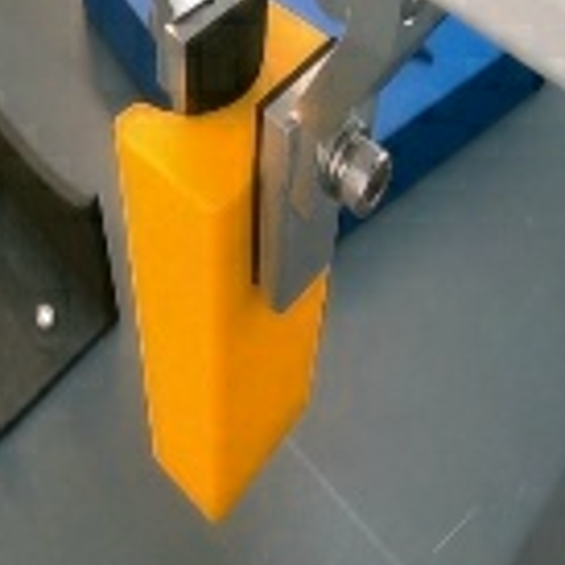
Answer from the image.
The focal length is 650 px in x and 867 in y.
**Question:** the depth at the spot at (534,393)?
Options: 0.190 metres | 0.348 metres
**Answer:** 0.348 metres

**Question:** From this vantage point, how far off is the spot at (505,447)?
Options: 0.331 metres | 0.158 metres
**Answer:** 0.331 metres

**Question:** Estimate the camera's range to the spot at (558,129).
Options: 0.135 metres | 0.443 metres | 0.245 metres
**Answer:** 0.443 metres

**Question:** Tell me how far into the scene the spot at (472,439) sits, measured from the camera.
Options: 0.540 metres | 0.126 metres | 0.332 metres | 0.205 metres
**Answer:** 0.332 metres

**Question:** Which is nearest the camera out of the spot at (129,369) and the spot at (237,468)?
Options: the spot at (237,468) | the spot at (129,369)
**Answer:** the spot at (237,468)

